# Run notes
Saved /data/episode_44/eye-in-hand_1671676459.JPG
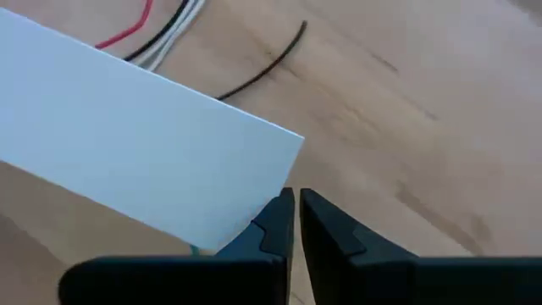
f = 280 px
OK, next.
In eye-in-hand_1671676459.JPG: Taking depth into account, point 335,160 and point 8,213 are 18.3 centimetres apart.
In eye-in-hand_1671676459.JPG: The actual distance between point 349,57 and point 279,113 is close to 4.7 centimetres.
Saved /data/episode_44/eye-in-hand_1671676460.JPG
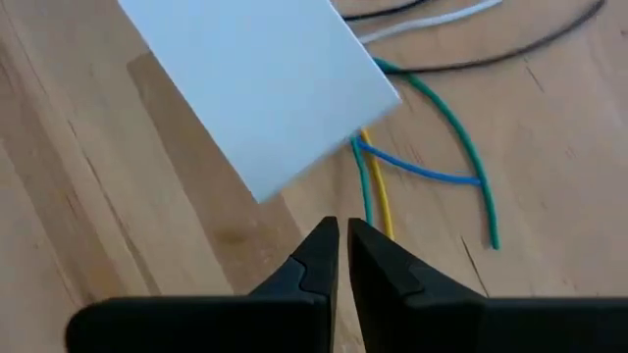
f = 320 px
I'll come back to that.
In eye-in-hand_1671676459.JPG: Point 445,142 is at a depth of 13.7 centimetres.
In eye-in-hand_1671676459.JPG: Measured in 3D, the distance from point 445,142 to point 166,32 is 15.8 centimetres.
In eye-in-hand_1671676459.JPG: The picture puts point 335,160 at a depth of 14.1 centimetres.
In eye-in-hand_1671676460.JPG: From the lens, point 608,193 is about 12.0 centimetres away.
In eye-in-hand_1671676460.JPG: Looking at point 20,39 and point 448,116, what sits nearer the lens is point 448,116.
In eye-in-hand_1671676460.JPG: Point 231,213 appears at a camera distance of 15.1 centimetres.
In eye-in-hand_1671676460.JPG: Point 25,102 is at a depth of 16.6 centimetres.
